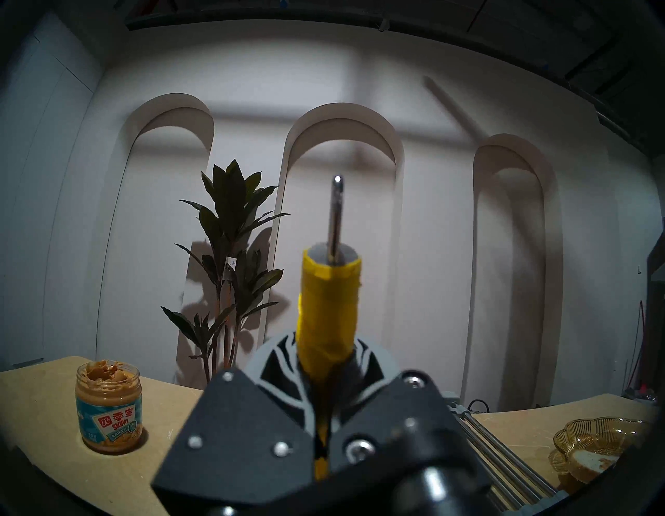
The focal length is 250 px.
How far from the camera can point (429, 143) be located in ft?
5.43

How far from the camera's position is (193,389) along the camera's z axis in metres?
0.40

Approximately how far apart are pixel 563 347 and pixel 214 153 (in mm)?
2779

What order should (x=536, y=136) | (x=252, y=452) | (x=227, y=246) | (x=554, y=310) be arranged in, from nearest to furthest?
(x=252, y=452) < (x=227, y=246) < (x=554, y=310) < (x=536, y=136)

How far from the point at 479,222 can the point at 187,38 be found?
9.105 feet

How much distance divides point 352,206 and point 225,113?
108.4 centimetres

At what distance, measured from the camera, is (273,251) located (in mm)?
1667

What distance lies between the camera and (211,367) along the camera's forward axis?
1.36m

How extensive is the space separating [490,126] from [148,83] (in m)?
2.63

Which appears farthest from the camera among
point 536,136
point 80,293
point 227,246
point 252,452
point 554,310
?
point 536,136

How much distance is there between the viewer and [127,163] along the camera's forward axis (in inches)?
69.24

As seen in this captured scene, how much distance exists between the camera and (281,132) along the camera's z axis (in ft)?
5.33

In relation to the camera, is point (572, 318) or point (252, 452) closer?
point (252, 452)

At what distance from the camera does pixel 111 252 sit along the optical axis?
1.68 m

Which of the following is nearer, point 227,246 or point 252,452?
point 252,452

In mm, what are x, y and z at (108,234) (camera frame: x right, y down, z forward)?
(-1640, -162, 1690)

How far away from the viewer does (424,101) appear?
1.70m

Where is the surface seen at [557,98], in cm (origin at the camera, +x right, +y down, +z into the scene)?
(210.6, -144.1, 177.8)

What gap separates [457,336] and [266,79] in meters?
2.16

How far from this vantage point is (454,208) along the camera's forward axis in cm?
160.6

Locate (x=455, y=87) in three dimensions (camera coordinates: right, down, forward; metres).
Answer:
(0.979, -1.280, 1.725)

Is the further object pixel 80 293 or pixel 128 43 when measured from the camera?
pixel 128 43

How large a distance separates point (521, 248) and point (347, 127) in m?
1.63
